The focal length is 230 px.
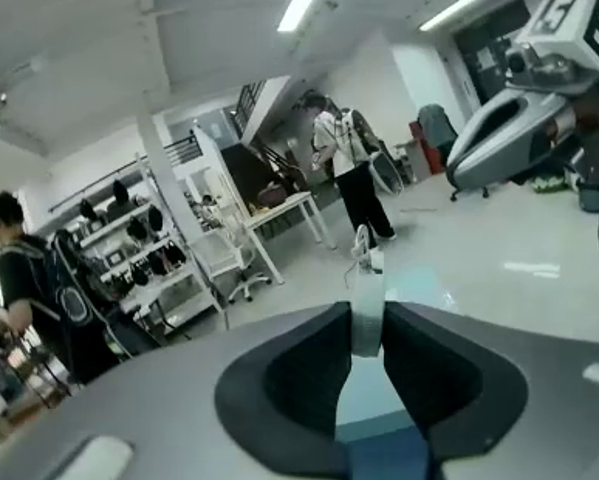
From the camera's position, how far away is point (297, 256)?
2.99 meters

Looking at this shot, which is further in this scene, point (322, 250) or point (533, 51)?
point (322, 250)

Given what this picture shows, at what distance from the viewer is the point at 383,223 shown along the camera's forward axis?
2.05 metres

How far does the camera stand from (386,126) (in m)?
3.33

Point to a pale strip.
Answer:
(366, 330)

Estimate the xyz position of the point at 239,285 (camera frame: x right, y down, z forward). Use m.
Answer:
(-0.698, 0.530, 2.795)

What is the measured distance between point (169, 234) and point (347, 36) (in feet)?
11.75

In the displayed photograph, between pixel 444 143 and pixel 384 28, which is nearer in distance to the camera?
pixel 444 143

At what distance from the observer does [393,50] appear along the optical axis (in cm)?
249.4

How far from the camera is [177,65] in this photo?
2.17m

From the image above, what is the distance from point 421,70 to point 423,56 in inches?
13.40

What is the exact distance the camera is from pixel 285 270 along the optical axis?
2801 millimetres

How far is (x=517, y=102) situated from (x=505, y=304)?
121.1 centimetres

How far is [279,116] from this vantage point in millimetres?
5004

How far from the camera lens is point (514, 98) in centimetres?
11.4

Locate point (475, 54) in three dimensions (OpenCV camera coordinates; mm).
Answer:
(3336, -3616, 2797)

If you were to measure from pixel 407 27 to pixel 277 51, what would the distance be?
7.306 feet

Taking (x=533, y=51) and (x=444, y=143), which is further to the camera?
(x=444, y=143)

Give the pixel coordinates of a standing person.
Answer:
[345,172]
